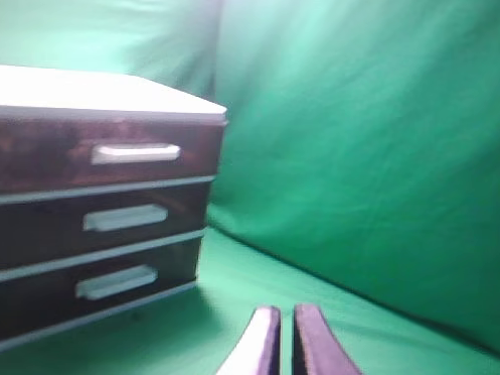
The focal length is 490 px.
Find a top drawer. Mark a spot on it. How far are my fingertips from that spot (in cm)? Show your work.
Where the fingertips would meet: at (289, 344), depth ≈ 12.0 cm
Top drawer: at (20, 154), depth ≈ 50.6 cm
Ahead = object depth - fingertip depth = 50.6 - 12.0 = 38.6 cm
Right of the fingertips ≈ -26.6 cm
Down from the fingertips ≈ -9.1 cm
Straight-line distance = sqrt(ahead^2 + right^2 + down^2) = sqrt(38.6^2 + (-26.6)^2 + (-9.1)^2) = 47.8 cm
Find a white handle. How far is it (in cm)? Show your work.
Location: (105, 153)
Edge pixels: (91, 154), (180, 152)
Apparent span = sqrt((180 - 91)^2 + (154 - 152)^2) = 89 px
Physical span ≈ 10.9 cm
Depth = focal length * physical span / apparent span = 490 * 10.9 / 89 = 60.0 cm
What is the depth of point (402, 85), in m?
0.741
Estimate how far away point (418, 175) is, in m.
0.757
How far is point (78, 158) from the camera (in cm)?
55.5
